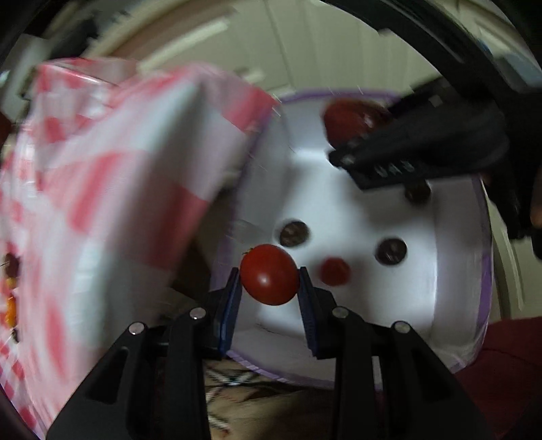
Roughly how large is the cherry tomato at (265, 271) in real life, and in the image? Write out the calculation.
Real size ≈ 3.6 cm
Endpoints: (246, 252), (292, 298)
Apparent size = √((292 - 246)² + (298 - 252)²) = 65 px
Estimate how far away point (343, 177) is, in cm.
31.0
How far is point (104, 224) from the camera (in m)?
0.077
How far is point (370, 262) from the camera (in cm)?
25.1
